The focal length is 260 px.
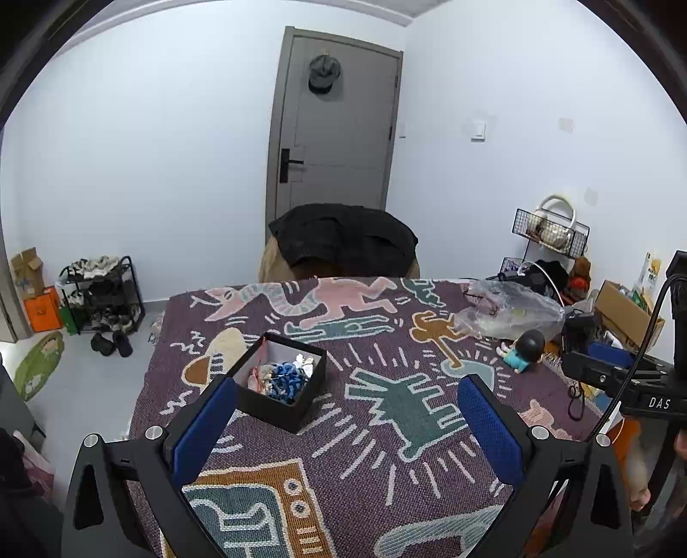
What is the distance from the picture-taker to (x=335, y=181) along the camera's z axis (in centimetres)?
170.3

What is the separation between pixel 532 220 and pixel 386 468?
901mm

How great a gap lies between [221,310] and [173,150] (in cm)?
142.4

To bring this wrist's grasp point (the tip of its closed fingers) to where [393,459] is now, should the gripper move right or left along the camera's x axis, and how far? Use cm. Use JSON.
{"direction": "right", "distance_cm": 6.0}

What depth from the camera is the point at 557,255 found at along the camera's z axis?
28.93 inches

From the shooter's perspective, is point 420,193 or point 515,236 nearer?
point 515,236

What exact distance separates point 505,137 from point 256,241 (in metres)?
1.616

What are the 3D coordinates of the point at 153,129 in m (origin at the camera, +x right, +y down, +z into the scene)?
(-1.208, -1.061, 1.063)

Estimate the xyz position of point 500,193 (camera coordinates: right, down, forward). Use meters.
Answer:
(0.684, -0.463, 0.959)

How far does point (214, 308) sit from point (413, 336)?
16.80 inches

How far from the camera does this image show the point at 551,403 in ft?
1.163

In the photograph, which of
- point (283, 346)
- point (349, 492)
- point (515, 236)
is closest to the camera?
point (349, 492)

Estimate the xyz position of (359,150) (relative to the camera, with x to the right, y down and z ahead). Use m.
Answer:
(0.097, -1.032, 1.644)

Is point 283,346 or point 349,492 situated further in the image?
point 283,346

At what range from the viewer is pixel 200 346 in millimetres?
420

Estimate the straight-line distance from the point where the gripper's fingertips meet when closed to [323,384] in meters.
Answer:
0.278

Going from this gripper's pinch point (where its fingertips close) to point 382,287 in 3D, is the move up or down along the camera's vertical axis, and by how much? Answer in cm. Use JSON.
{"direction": "up", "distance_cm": 6.3}

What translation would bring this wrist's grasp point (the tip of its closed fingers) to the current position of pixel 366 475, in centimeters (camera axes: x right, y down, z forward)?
(2.4, 17.3, 13.0)

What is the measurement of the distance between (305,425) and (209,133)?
1707 mm

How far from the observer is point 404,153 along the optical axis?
1.587 metres

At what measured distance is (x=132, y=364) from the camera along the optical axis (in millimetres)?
1168

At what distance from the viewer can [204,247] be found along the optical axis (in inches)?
62.96

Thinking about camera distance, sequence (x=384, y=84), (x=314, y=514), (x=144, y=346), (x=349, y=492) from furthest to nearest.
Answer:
(x=384, y=84) → (x=144, y=346) → (x=349, y=492) → (x=314, y=514)

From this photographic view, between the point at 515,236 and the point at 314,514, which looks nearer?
the point at 314,514

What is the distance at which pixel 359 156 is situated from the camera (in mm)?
1666

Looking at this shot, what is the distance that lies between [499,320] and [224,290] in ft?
1.977

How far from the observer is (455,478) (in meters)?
0.253
